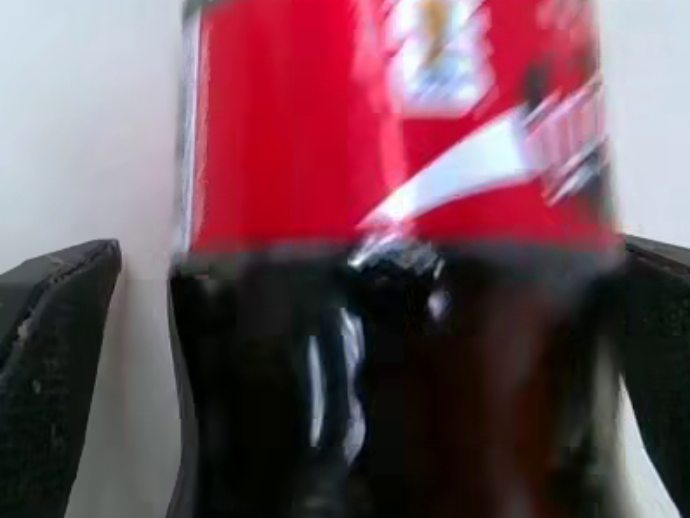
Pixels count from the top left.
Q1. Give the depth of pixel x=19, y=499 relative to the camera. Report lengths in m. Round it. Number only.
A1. 0.07

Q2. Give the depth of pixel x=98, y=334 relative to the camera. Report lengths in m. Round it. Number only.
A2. 0.09

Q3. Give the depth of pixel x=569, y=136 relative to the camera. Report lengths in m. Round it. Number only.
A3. 0.08

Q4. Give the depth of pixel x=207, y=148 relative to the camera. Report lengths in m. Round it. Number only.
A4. 0.08

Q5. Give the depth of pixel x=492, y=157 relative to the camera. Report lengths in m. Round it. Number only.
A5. 0.08

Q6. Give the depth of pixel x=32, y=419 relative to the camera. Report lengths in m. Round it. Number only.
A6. 0.07

